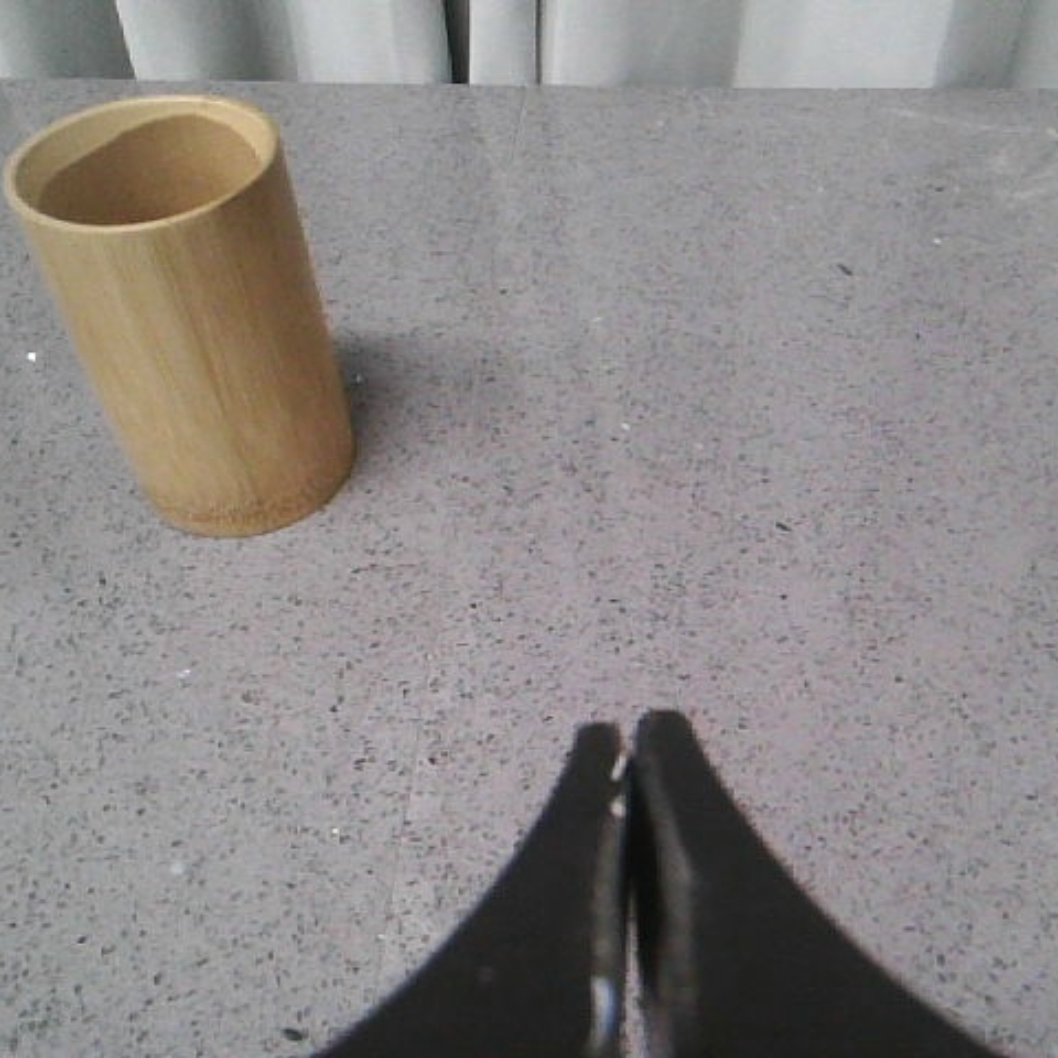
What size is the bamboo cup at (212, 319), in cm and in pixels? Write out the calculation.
Real size: about 14.6 cm
Endpoints: (114, 102), (301, 516)
Size in the image = sqrt((301 - 114)^2 + (516 - 102)^2) = 454 px
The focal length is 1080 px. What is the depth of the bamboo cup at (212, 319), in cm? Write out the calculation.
Distance from the camera = focal length * real size / size in the image = 1080 * 14.6 / 454 = 34.7 cm
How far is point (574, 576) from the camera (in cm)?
38.3
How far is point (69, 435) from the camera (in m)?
0.43
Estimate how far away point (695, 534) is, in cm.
39.8
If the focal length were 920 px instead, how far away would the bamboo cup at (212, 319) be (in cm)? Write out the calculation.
Distance from the camera = focal length * real size / size in the image = 920 * 14.6 / 454 = 29.6 cm
